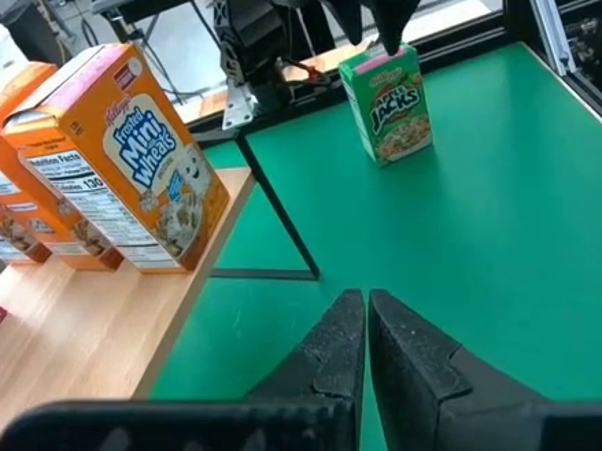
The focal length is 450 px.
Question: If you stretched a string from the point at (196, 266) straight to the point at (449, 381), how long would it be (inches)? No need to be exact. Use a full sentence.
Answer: The point at (196, 266) and the point at (449, 381) sit about 10 in from each other.

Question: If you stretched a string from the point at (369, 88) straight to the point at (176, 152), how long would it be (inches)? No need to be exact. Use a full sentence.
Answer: The point at (369, 88) and the point at (176, 152) sit about 10 in from each other.

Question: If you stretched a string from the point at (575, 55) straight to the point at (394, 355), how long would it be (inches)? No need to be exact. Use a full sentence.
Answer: The point at (575, 55) and the point at (394, 355) sit about 28 in from each other.

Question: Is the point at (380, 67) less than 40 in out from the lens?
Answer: Yes.

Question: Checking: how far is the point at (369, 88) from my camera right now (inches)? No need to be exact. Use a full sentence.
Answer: From the look of it, the point at (369, 88) is 18 in from the camera.

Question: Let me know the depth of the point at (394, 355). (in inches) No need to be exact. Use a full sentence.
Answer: Along the camera's viewing axis, the point at (394, 355) is 3 in out.

